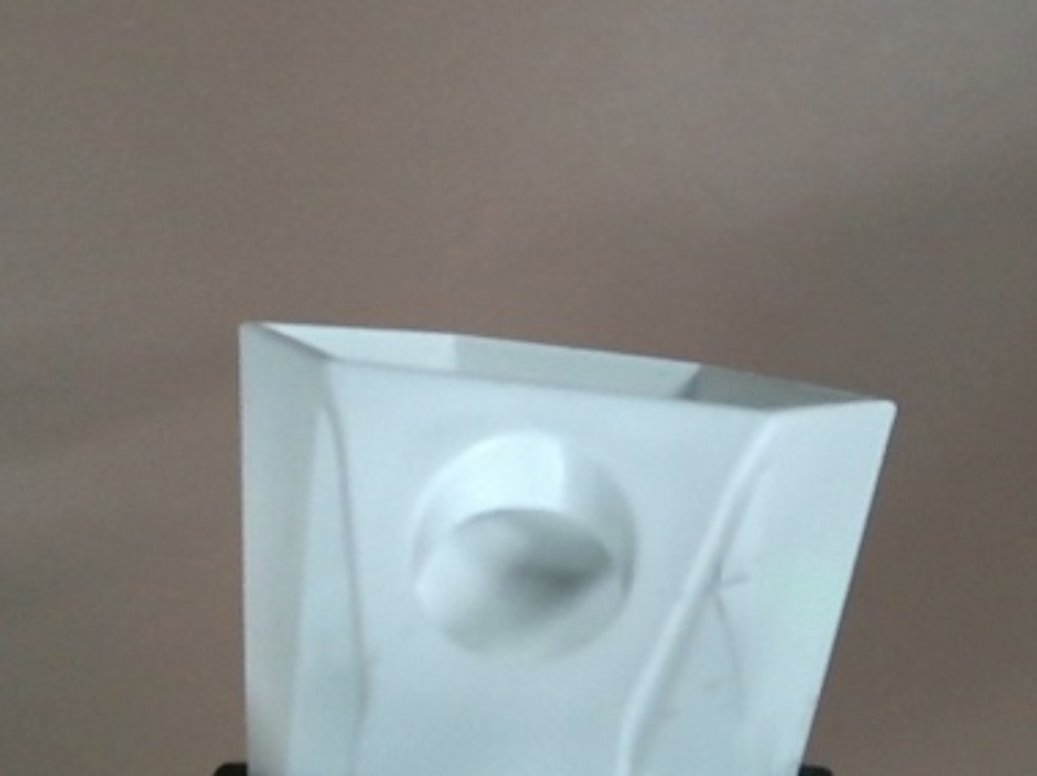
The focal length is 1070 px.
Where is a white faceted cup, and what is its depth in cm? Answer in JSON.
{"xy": [544, 571], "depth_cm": 11.0}
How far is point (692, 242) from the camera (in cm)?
50.3
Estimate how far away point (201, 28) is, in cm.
43.5
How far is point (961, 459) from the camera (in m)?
0.557
